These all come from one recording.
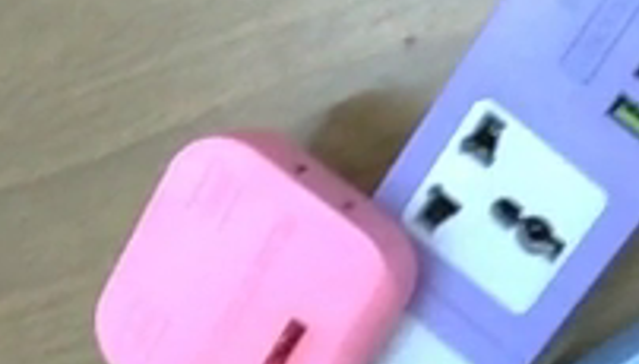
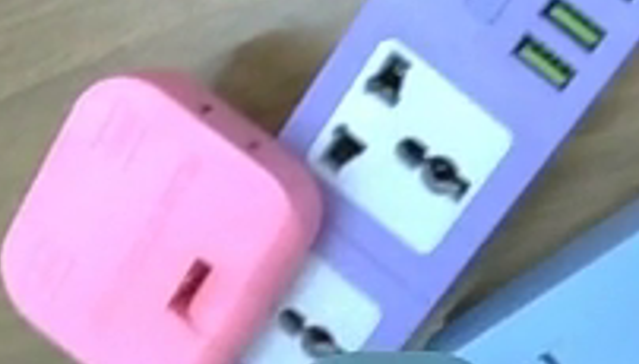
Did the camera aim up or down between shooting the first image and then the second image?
down

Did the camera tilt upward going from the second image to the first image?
yes

